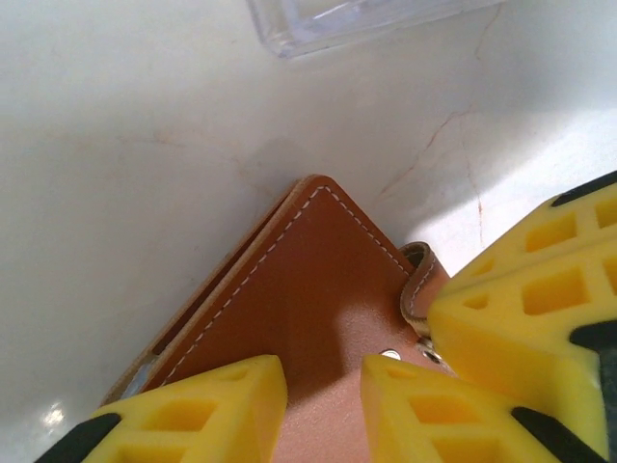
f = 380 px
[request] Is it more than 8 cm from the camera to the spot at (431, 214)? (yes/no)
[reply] Yes.
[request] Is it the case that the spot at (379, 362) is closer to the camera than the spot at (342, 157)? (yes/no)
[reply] Yes.
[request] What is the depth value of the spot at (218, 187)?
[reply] 9.0 cm or so.
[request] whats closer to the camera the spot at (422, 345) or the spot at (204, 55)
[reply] The spot at (204, 55), it seems.
